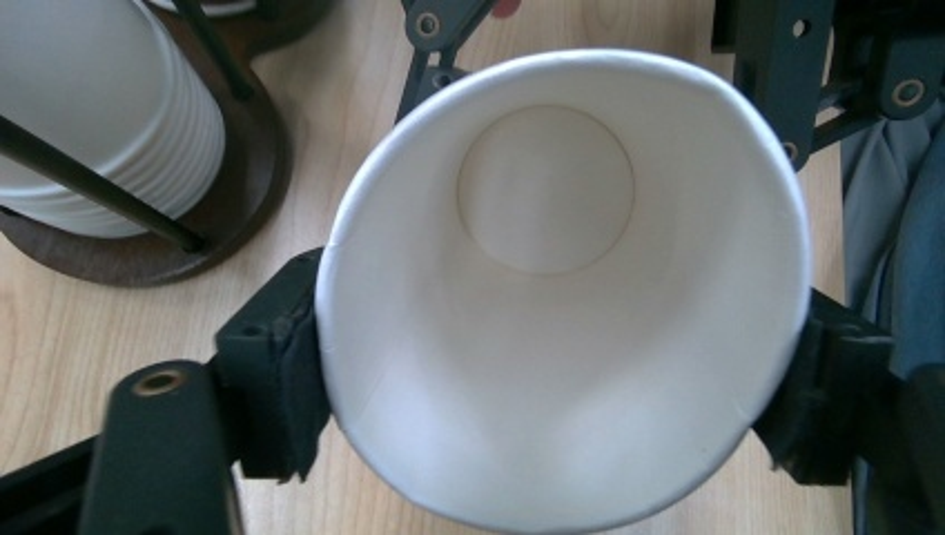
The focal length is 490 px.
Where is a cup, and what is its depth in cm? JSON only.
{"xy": [569, 302], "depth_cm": 11.5}
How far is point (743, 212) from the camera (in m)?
0.072
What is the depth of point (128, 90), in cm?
13.3
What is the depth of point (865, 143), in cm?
24.8
